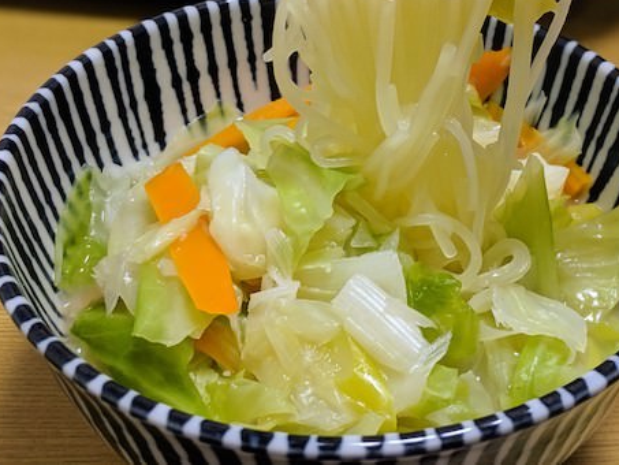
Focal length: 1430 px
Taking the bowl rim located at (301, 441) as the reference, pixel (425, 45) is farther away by 2 inches.
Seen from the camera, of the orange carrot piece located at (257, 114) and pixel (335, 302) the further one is the orange carrot piece located at (257, 114).
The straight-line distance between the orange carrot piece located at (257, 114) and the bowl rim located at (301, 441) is 4 inches.
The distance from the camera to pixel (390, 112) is 12 inches.
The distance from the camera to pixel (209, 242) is 11 inches.
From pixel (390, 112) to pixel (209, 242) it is 2 inches.
